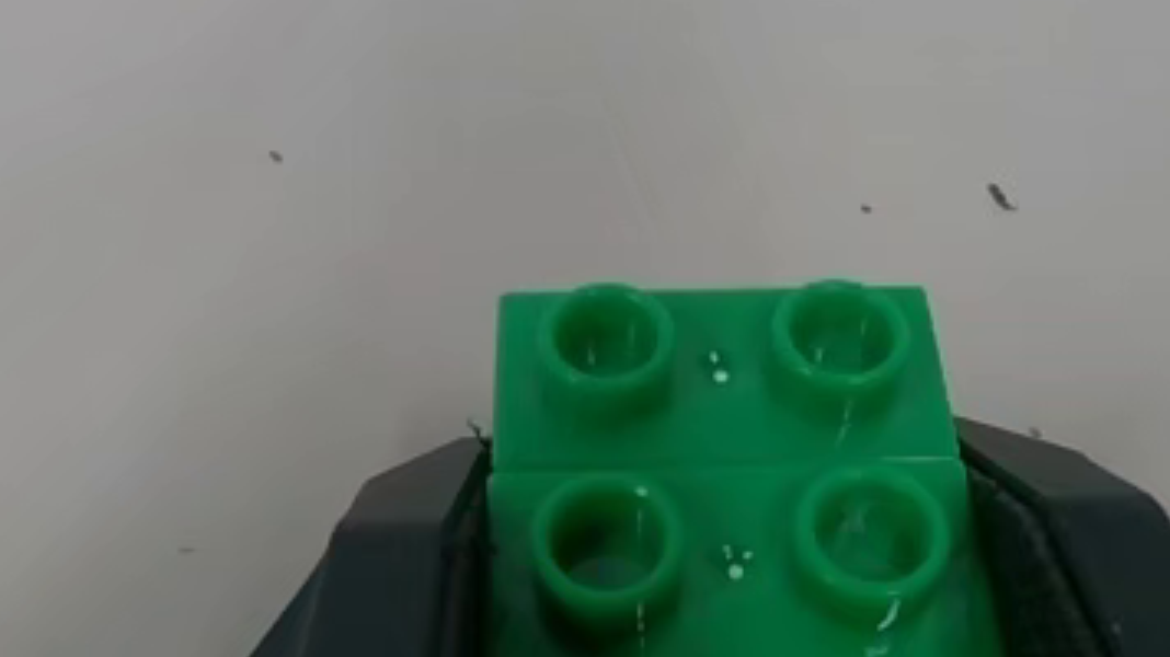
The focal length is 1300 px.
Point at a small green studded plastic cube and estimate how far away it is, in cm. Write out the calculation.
Pixel: (741, 579)
Endpoints: (495, 581), (982, 572)
Size in pixels = √((982 - 495)² + (581 - 572)²) = 487 px
True size ≈ 3.1 cm
Depth = focal length · true size / size in pixels = 1300 · 3.1 / 487 = 8.3 cm
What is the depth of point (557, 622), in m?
0.08
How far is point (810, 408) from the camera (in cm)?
8.8
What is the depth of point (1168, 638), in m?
0.07
